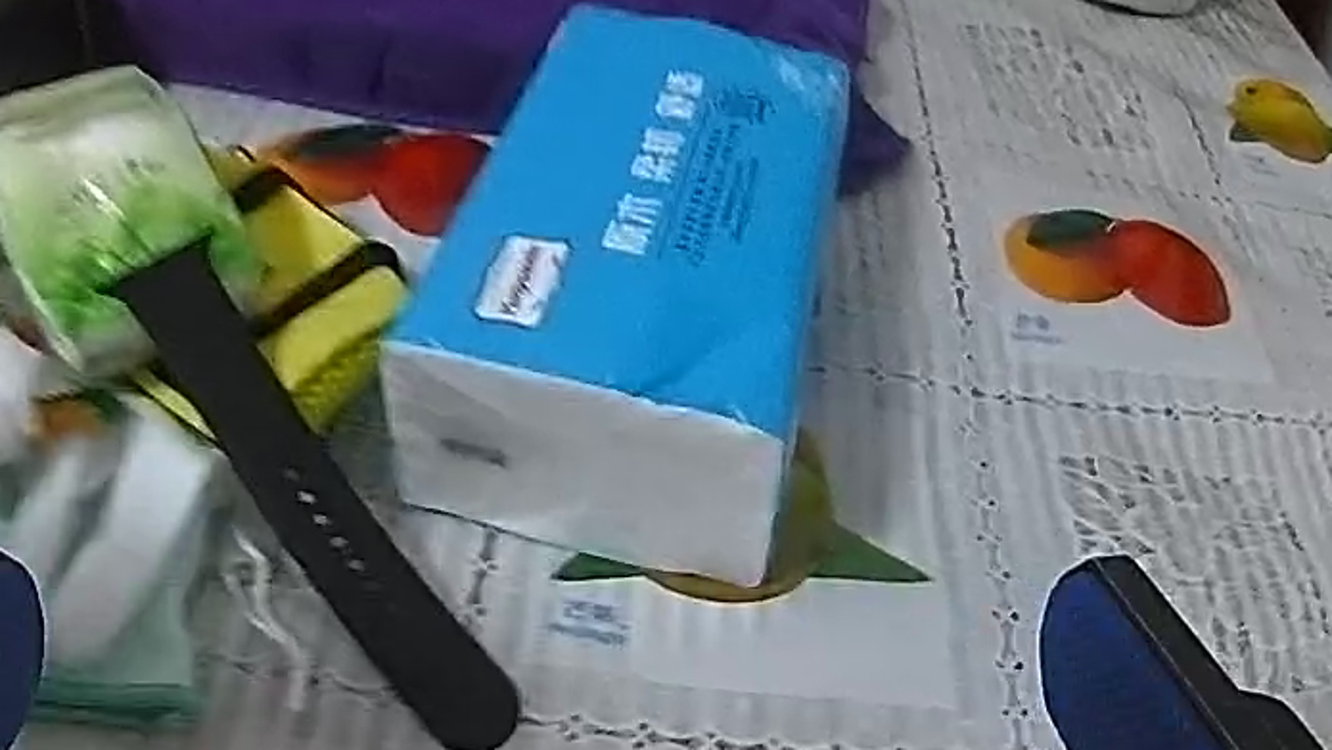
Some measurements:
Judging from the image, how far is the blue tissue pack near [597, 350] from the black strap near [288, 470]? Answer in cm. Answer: 7.5 cm.
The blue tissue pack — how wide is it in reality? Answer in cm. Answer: 8.5 cm.
